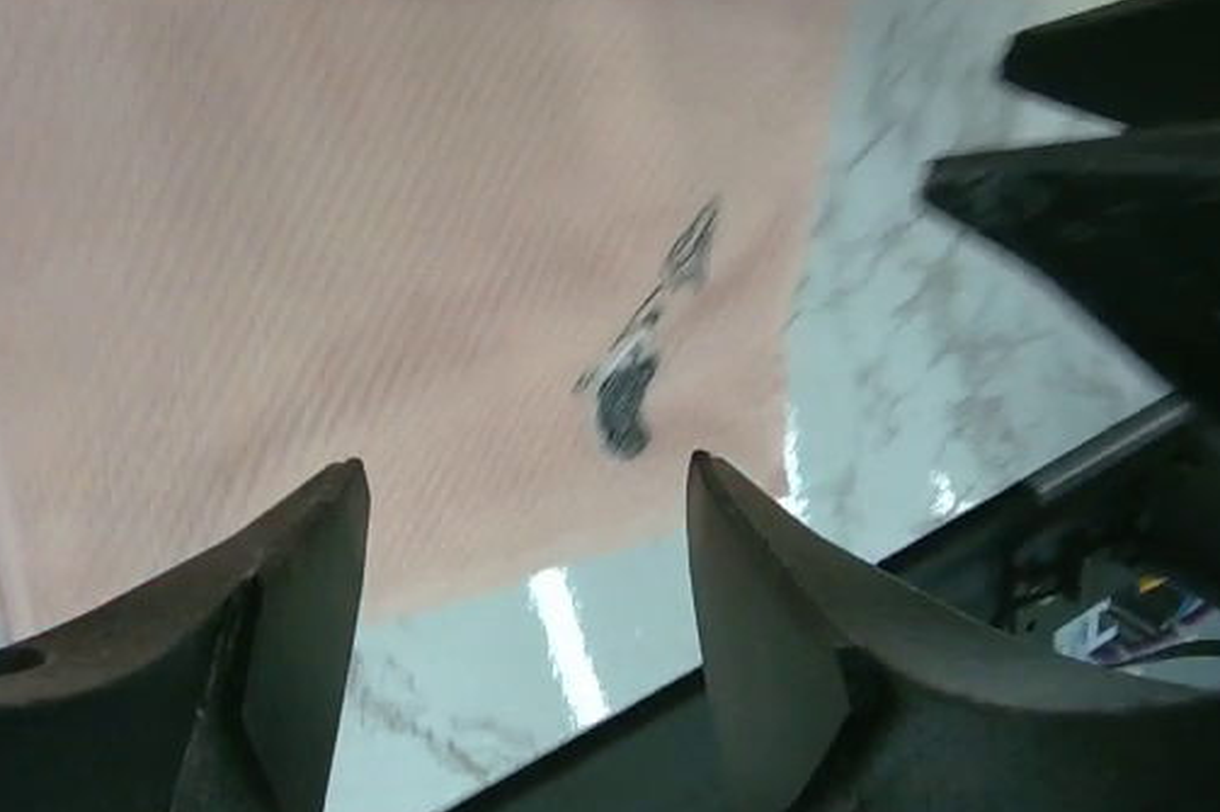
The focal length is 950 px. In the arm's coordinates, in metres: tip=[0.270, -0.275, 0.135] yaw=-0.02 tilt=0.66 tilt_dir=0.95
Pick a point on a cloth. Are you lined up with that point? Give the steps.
Cloth: at (369, 117)
Going straight down, the gripper lands at: (339, 282)
Error right in the picture ≈ 0.010 m
Error up in the picture ≈ 0.043 m
Picture right, in the arm's axes = (cos(yaw), sin(yaw)) = (cos(-0.02), sin(-0.02)) = (1.000, -0.020)
Picture up, in the arm's axes = (-sin(yaw), cos(yaw)) = (0.020, 1.000)
Move = error right · picture right + error up · picture up = 0.010 · (1.000, -0.020) + 0.043 · (0.020, 1.000) = (0.011, 0.043) m
Goal = tip + move = (0.270, -0.275) + (0.011, 0.043) = (0.281, -0.232) m
Distance to move = √(0.011² + 0.043²) = 0.044 m
Lined up (within 0.02 m)? 0.044 ≥ 0.02, so no
